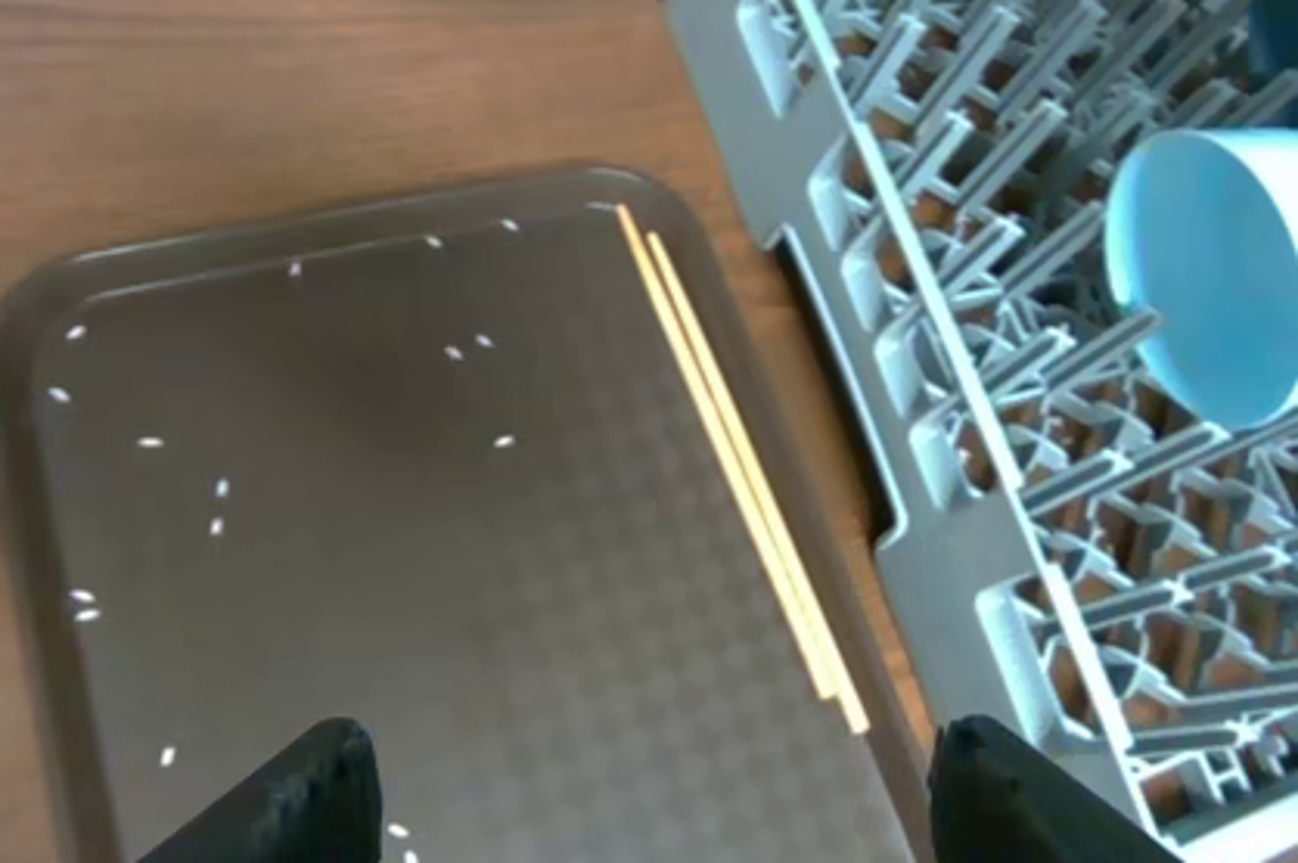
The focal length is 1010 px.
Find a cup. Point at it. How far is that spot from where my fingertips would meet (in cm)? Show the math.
Where the fingertips would meet: pixel (647, 771), depth ≈ 9.5 cm
Cup: pixel (1249, 240), depth ≈ 35.7 cm
Forward = object depth - fingertip depth = 35.7 - 9.5 = 26.2 cm
Right of the fingertips ≈ 21.2 cm
Down from the fingertips ≈ -9.6 cm
Straight-line distance = √(forward² + right² + down²) = √(26.2² + 21.2² + (-9.6)²) = 35.0 cm
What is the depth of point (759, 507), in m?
0.440
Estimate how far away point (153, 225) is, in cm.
42.1
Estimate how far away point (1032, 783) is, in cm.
7.7
